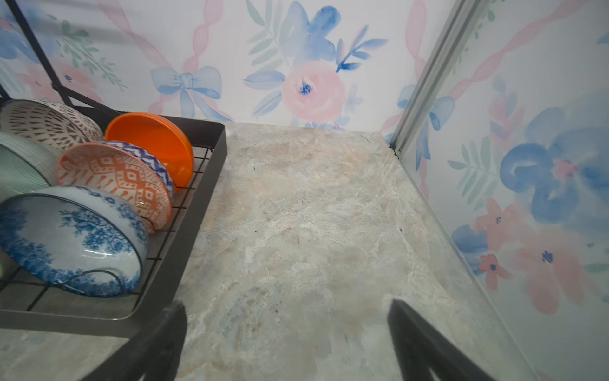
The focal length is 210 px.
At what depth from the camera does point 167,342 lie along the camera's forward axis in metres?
0.079

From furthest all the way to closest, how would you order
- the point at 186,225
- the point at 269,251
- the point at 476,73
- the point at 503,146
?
1. the point at 476,73
2. the point at 503,146
3. the point at 269,251
4. the point at 186,225

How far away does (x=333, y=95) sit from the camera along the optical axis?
47.6 cm

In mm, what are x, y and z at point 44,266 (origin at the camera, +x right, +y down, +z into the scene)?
(-244, 72, 213)

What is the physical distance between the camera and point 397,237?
322 mm

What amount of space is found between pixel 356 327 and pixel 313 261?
0.083 meters

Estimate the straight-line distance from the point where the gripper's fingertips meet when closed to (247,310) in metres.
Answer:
0.164

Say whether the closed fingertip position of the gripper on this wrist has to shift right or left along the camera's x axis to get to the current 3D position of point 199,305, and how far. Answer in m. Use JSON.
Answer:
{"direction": "left", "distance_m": 0.096}

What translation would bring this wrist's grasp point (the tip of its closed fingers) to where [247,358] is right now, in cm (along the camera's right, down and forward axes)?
(-3.8, 10.2, 11.1)

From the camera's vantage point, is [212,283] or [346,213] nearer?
[212,283]

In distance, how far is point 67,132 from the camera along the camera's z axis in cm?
27.1

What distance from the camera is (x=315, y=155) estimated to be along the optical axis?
1.457 ft

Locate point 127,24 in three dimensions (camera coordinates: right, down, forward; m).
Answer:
(-0.290, -0.282, 0.385)

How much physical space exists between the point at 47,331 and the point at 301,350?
9.71 inches

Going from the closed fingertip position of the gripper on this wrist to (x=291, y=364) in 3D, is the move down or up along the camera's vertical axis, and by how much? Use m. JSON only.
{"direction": "down", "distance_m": 0.107}

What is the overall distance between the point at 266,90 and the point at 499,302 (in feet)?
1.730

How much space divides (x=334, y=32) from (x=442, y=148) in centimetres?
29.8

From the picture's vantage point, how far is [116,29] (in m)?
0.389

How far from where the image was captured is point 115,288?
224 millimetres

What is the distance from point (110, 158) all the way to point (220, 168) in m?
0.136

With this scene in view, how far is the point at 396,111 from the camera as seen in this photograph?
504mm

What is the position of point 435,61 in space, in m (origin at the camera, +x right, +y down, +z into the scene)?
(0.289, -0.236, 0.417)

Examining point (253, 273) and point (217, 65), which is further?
point (217, 65)

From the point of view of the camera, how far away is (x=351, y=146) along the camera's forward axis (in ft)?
1.577

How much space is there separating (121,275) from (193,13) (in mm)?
409

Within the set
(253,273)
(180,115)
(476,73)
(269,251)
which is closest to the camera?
(253,273)

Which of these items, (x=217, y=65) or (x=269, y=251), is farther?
(x=217, y=65)
